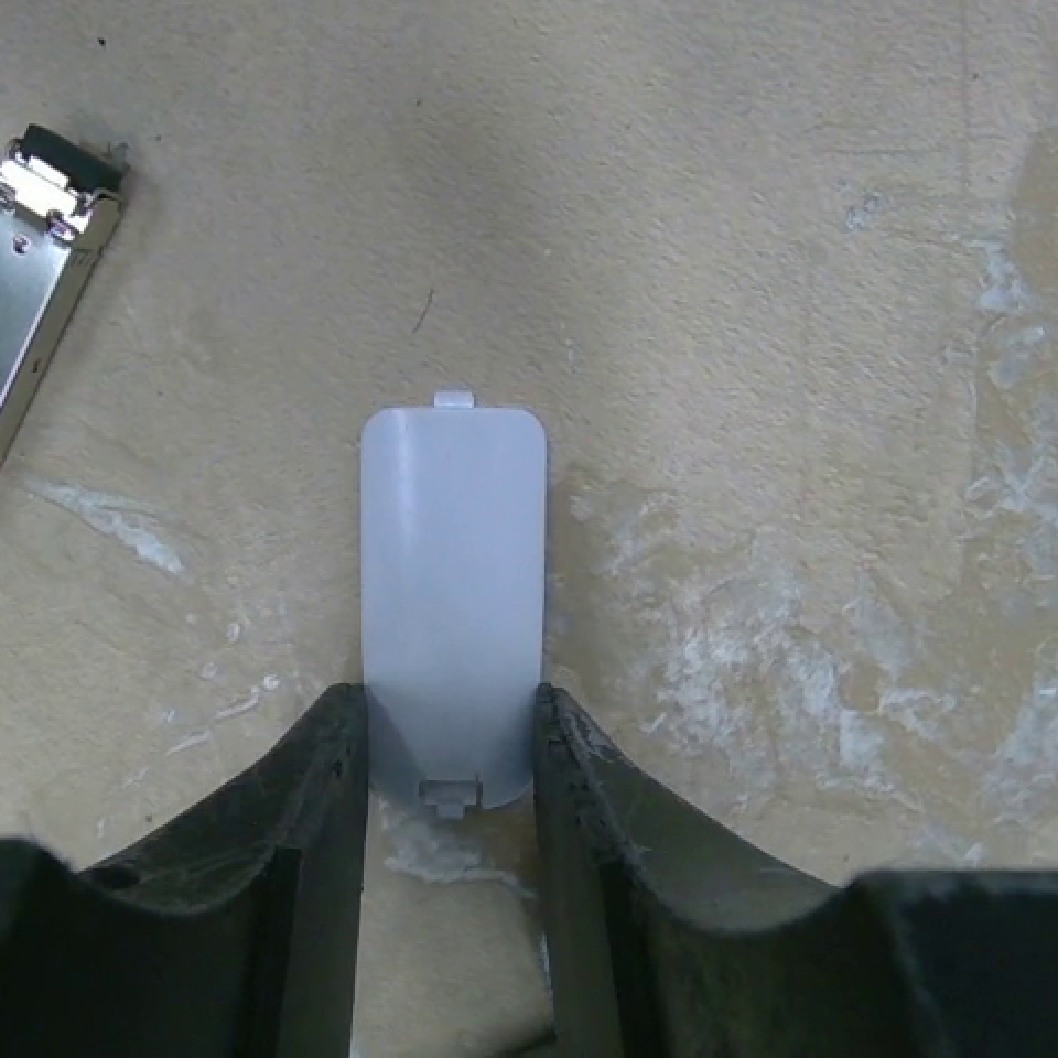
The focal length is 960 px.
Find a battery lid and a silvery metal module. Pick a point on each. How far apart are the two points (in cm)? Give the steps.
Battery lid: at (452, 457), depth ≈ 13.8 cm
Silvery metal module: at (49, 192), depth ≈ 12.7 cm
Gap across the image ≈ 6.4 cm
Depth gap = 13.8 − 12.7 = 1.1 cm
Distance = √(gap across the image² + depth gap²) = √(6.4² + 1.1²) = 6.5 cm
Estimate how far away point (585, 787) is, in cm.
9.9
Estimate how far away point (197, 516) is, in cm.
14.8
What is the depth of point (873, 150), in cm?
13.4
